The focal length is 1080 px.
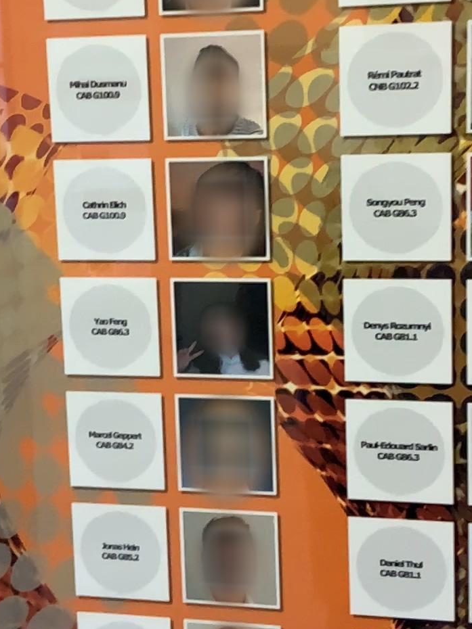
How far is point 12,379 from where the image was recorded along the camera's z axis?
0.84 m

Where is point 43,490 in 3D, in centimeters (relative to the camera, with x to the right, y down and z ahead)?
(-15, 14, 85)

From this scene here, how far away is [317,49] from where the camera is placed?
2.42 ft

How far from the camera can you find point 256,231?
0.77 meters

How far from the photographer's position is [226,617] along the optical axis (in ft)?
2.77

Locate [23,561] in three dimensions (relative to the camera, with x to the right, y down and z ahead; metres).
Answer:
(-0.17, 0.19, 0.87)

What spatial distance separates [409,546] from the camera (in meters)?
0.80

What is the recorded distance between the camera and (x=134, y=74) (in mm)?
764

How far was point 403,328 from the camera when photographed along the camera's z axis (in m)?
0.77

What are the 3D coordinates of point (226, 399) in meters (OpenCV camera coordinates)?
(-0.01, 0.06, 0.80)

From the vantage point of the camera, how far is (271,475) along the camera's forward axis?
2.66ft

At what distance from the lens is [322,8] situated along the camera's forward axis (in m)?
0.73
